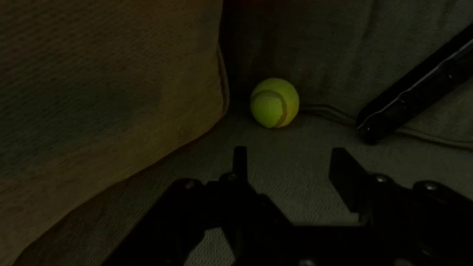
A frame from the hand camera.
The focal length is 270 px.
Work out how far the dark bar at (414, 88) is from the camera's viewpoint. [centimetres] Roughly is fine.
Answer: 31 centimetres
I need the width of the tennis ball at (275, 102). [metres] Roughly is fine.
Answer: 0.06 metres
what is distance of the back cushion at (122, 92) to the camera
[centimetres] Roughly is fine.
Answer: 19 centimetres
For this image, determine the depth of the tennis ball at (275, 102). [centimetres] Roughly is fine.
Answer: 33 centimetres
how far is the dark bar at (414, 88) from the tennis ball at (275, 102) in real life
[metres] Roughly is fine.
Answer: 0.16 metres
